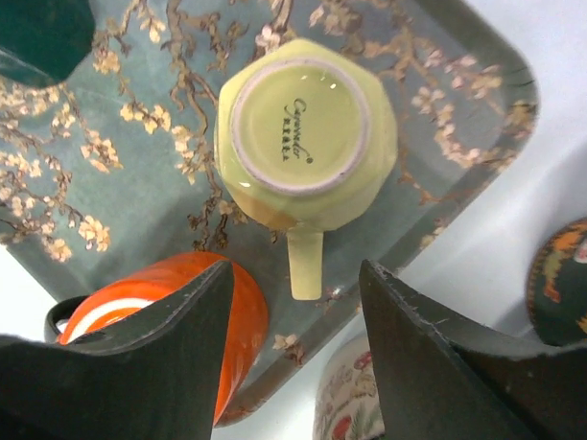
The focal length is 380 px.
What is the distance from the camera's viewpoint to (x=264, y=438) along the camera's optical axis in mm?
250

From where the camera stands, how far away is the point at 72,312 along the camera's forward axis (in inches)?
8.87

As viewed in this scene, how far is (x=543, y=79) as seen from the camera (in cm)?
22.9

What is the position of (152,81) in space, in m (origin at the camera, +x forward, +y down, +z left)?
(0.247, -0.091, 0.093)

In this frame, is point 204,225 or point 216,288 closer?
point 216,288

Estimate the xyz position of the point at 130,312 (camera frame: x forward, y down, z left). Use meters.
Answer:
(0.161, 0.040, 0.070)

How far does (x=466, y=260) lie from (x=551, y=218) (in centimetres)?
5.9

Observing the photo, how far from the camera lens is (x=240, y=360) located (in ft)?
0.60

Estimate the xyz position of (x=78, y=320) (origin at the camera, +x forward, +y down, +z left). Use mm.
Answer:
(167, 45, 96)

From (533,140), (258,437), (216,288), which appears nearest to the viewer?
(216,288)

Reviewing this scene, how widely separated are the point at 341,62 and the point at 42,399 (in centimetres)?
12.1

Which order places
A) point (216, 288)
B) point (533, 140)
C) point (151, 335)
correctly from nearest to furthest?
point (151, 335) → point (216, 288) → point (533, 140)

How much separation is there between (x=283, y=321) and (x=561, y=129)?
0.697 ft

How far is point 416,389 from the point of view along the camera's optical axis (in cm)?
8.2

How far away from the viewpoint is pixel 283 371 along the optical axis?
0.24m

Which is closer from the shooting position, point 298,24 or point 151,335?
point 151,335

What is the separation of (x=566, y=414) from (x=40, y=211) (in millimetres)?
300

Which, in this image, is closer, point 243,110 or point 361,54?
point 243,110

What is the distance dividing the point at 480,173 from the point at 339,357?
0.467 feet

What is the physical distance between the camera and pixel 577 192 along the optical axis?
22.9 cm

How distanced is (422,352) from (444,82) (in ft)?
0.67

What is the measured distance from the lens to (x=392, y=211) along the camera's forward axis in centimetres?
23.6

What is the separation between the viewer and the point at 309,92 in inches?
5.04
